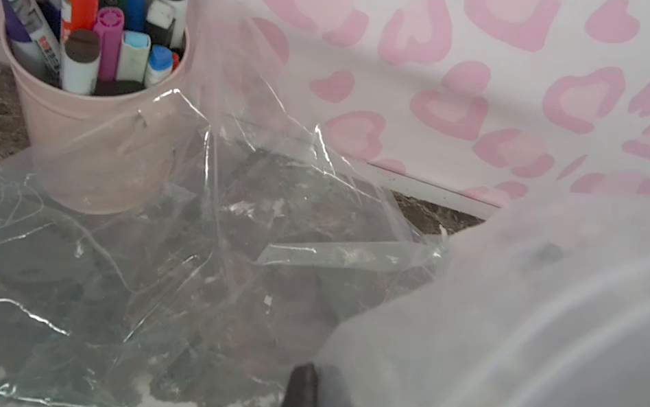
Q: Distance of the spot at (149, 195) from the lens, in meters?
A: 0.323 meters
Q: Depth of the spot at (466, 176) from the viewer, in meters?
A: 0.441 meters
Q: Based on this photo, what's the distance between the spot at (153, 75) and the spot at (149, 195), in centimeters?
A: 11.0 centimeters
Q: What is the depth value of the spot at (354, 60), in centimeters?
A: 34.9 centimeters
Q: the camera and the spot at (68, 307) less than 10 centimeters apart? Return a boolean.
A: false
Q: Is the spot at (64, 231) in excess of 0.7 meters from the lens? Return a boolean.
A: false
